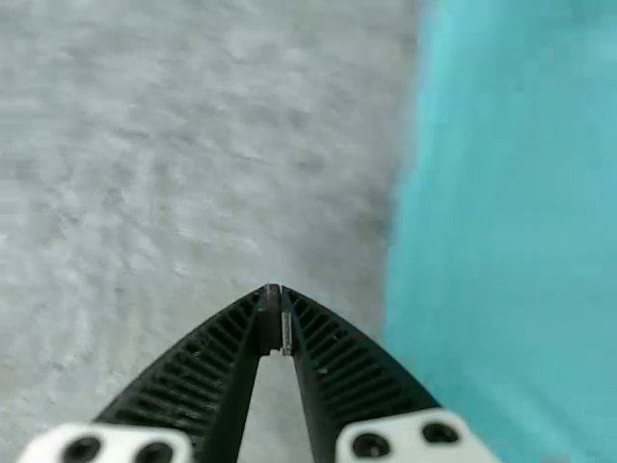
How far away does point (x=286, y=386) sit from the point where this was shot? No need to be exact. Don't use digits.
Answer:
six inches
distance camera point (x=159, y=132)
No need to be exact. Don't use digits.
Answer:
five inches
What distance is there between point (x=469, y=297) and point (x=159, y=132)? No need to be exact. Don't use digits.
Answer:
four inches
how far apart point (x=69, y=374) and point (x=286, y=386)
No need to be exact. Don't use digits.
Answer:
three inches
